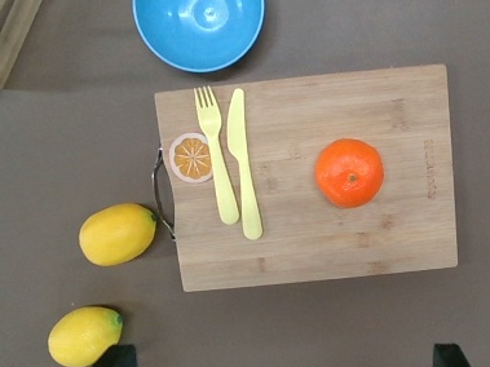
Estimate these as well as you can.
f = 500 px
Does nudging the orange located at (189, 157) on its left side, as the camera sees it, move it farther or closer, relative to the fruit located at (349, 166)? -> closer
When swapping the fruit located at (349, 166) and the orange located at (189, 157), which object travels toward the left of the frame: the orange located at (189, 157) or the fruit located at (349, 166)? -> the fruit
